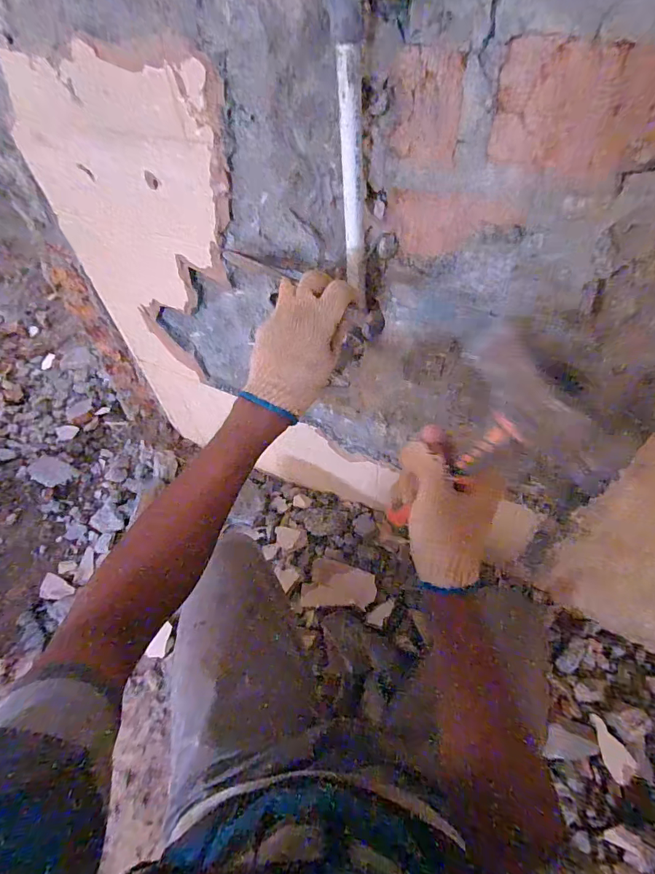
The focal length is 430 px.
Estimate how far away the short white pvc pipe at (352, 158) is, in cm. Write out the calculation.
Endpoints: (352, 43), (359, 305)
Physical size: about 28.7 cm
Size in pixels = sqrt((359 - 352)^2 + (305 - 43)^2) = 262 px
Distance from the camera = focal length * physical size / size in pixels = 430 * 28.7 / 262 = 47.1 cm
